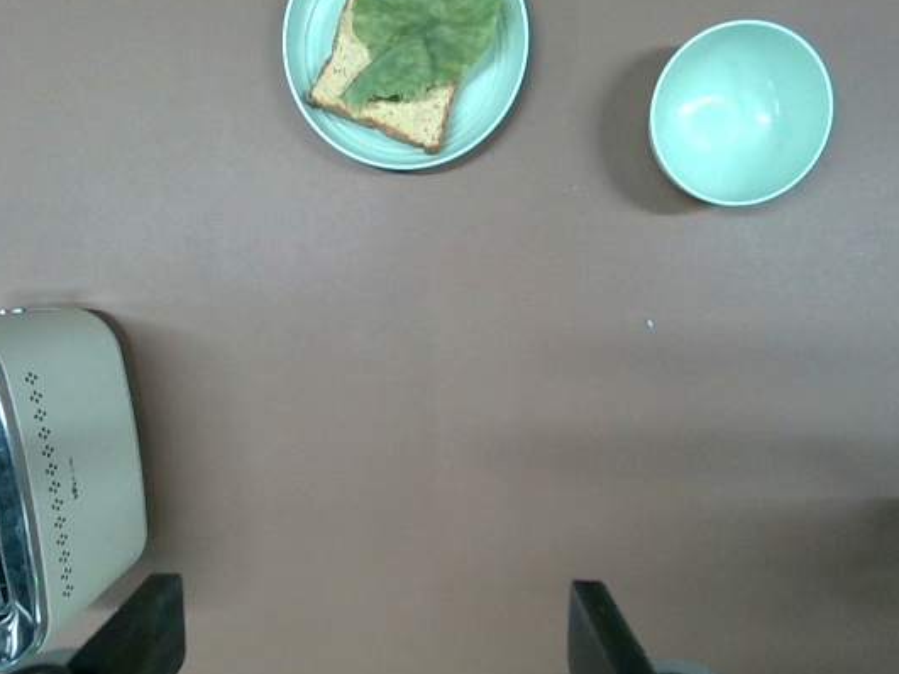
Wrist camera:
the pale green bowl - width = 13.3 cm
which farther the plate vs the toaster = The plate
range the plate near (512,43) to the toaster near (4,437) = 47.6 cm
